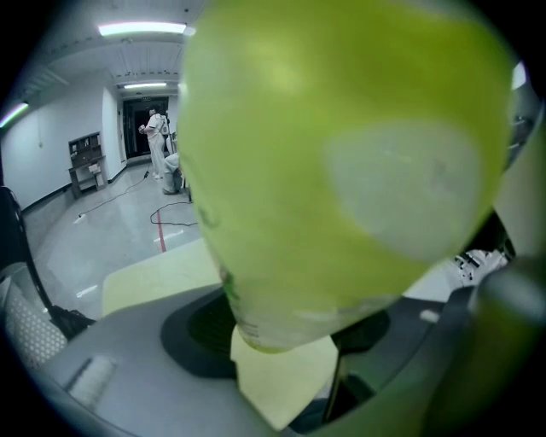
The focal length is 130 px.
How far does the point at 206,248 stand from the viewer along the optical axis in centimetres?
36.3

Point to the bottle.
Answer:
(341,161)

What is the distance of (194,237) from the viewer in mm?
955

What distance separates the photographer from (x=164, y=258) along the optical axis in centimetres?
29.7

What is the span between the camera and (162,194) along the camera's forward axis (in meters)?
1.50

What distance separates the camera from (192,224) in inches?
42.43

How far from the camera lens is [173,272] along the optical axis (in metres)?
0.27
